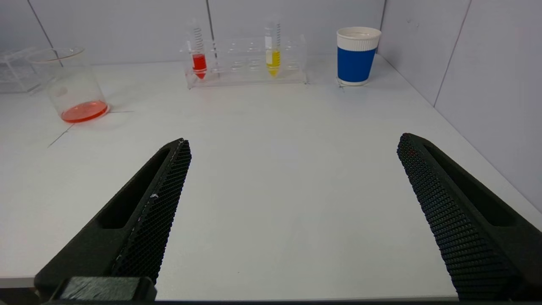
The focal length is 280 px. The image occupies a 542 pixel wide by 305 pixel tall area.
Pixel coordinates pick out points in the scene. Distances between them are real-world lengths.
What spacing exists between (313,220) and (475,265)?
202 millimetres

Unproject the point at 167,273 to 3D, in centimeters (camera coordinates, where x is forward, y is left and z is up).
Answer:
(23.4, 9.0, -10.0)

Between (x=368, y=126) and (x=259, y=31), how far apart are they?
39.1 cm

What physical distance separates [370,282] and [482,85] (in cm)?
29.3

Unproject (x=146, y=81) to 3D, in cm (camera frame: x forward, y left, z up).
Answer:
(58.8, 27.1, 15.9)

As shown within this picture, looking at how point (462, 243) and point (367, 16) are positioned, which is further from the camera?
point (367, 16)

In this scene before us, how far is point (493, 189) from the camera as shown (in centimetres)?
29.8

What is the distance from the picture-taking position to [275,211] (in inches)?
11.27

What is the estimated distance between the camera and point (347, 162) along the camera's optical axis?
1.130 feet

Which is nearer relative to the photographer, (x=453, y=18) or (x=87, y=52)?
(x=453, y=18)

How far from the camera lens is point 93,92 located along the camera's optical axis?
0.456m

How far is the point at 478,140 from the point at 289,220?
27.5 centimetres

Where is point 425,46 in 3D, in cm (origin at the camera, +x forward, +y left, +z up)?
(46.7, -26.1, 18.7)

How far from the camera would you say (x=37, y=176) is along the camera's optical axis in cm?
34.7

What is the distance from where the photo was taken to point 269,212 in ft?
0.933

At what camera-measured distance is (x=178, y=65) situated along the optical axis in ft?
2.180

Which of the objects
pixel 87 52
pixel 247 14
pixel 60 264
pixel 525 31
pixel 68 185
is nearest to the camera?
pixel 60 264

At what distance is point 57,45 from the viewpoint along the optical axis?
0.674m

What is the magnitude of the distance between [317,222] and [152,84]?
47.8 centimetres

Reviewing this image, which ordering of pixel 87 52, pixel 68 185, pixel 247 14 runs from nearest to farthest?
1. pixel 68 185
2. pixel 247 14
3. pixel 87 52

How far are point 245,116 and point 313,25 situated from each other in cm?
34.3

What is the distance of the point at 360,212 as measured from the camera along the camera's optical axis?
280mm

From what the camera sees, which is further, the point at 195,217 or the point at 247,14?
the point at 247,14
